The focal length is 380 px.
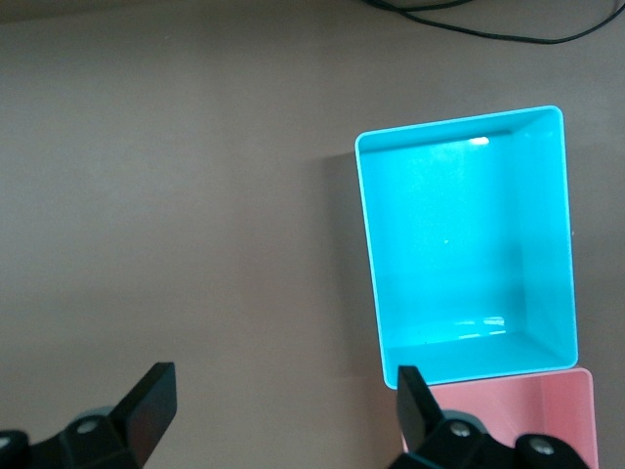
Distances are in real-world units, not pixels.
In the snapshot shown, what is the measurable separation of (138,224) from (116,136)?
13.1cm

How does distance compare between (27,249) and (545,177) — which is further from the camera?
(27,249)

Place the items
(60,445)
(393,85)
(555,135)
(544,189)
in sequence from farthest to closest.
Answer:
(393,85), (544,189), (555,135), (60,445)

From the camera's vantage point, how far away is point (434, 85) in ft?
1.730

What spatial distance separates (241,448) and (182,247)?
1.095ft

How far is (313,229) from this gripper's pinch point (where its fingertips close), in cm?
39.7

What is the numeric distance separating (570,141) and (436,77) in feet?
0.695

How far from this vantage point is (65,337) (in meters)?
0.586

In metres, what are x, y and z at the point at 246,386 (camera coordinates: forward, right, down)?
(0.585, -0.106, 0.234)

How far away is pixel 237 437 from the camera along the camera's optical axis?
1.954 feet

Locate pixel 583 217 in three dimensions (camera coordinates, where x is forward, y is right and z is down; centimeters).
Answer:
(54.1, 38.9, -2.7)

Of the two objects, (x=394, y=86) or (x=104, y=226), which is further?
(x=104, y=226)

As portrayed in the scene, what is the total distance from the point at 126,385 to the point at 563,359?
63.0 centimetres

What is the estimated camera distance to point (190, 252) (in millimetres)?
564

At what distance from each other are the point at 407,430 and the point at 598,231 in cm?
56.5

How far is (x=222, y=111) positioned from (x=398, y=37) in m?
0.269

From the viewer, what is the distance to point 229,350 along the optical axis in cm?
58.0

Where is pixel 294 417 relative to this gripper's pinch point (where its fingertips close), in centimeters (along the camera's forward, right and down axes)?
(42.5, -2.1, 22.4)

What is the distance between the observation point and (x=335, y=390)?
0.581 meters

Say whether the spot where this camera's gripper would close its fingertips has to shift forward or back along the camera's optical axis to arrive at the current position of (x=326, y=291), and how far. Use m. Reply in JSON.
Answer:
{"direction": "forward", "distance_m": 0.401}

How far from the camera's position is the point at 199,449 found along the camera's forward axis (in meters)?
0.600

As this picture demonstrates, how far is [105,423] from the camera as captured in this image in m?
0.108

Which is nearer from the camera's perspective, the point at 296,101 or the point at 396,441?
the point at 296,101

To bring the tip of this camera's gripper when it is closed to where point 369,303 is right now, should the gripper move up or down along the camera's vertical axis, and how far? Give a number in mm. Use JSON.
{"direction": "down", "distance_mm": 41}

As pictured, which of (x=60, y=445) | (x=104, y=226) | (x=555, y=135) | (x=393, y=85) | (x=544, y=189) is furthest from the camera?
(x=104, y=226)

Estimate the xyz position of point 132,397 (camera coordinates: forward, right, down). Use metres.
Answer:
(0.122, -0.059, 0.052)

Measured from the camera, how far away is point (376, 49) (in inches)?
20.63
